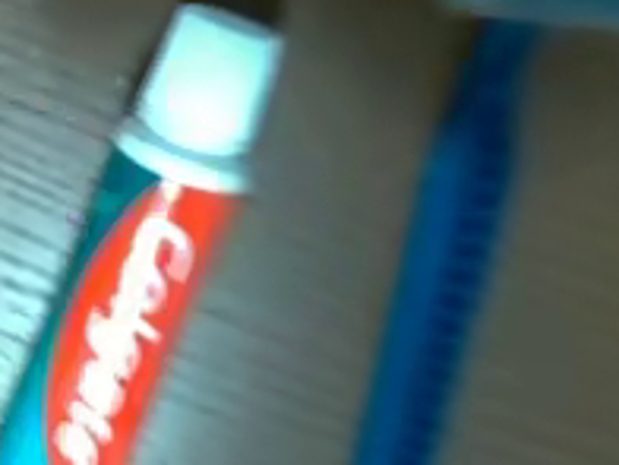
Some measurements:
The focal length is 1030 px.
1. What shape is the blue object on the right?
Long and narrow, like a handle
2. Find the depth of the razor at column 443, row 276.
17.8 cm
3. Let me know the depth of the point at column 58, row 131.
17.0 cm
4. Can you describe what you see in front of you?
A Colgate toothpaste tube in red and teal lies on the left with its pale cap pointing up. To its right is a long blue item with a ridged handle, running up to a lighter blue part at the top edge. Both rest on a grey-brown surface with fine lines, and the view is blurry.
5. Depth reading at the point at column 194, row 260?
15.9 cm
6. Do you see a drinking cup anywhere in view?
No, there isn't one.
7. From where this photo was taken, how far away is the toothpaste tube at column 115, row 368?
16.3 cm
